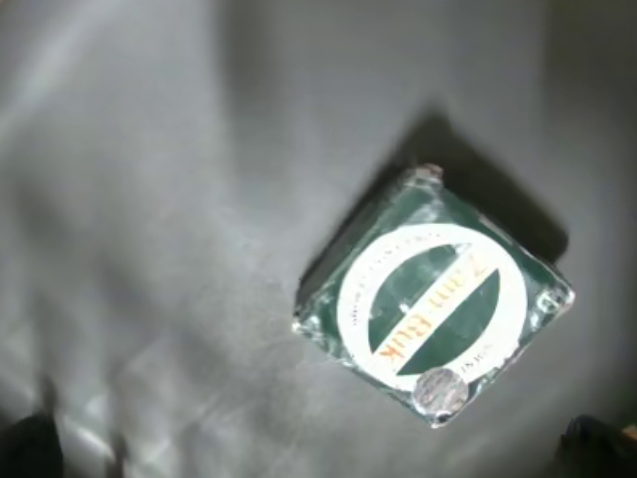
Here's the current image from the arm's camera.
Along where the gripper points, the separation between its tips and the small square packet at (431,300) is 2.5 inches.
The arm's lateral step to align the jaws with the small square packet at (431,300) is 1.5 inches to the right.
